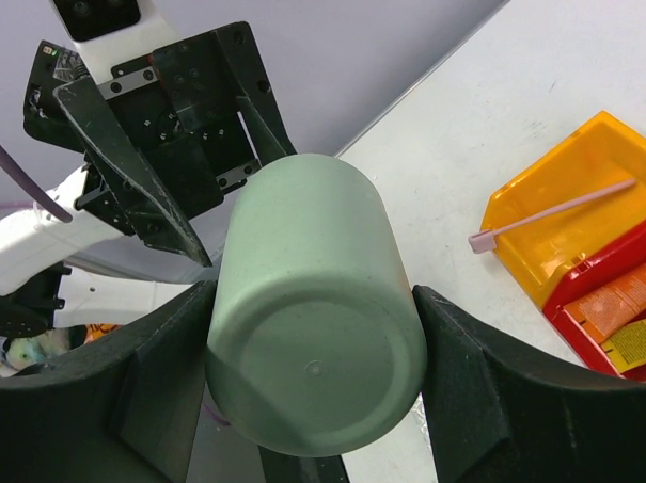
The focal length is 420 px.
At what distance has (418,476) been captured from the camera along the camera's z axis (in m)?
0.485

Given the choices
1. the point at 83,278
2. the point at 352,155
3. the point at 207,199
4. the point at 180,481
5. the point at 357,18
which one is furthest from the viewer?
the point at 352,155

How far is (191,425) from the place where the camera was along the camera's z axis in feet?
0.393

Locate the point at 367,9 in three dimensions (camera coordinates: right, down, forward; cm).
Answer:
(7.2, -37.7, 67.6)

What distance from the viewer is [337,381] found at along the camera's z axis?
0.115 m

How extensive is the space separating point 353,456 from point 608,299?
35.4 centimetres

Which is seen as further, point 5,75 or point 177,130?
point 5,75

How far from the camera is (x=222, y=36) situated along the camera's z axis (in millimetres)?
240

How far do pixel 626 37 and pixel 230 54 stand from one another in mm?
542

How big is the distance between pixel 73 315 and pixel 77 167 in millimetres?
286

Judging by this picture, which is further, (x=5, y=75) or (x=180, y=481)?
(x=5, y=75)

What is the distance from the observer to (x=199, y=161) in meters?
0.267

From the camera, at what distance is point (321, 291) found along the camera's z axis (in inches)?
4.17

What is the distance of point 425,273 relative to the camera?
1.906 feet

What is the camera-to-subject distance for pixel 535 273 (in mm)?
449

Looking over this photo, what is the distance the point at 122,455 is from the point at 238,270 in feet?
0.174

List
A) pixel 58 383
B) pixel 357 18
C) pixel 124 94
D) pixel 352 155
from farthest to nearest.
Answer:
pixel 352 155 > pixel 357 18 > pixel 124 94 > pixel 58 383

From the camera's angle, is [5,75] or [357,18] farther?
[357,18]

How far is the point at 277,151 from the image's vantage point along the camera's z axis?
0.240m

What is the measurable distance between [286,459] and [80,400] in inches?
24.13

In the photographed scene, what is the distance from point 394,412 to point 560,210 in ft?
1.427

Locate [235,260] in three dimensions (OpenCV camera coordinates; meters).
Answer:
(-0.026, 0.006, 0.125)

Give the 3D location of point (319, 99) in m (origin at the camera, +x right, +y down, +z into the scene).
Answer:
(-0.006, -0.259, 0.765)
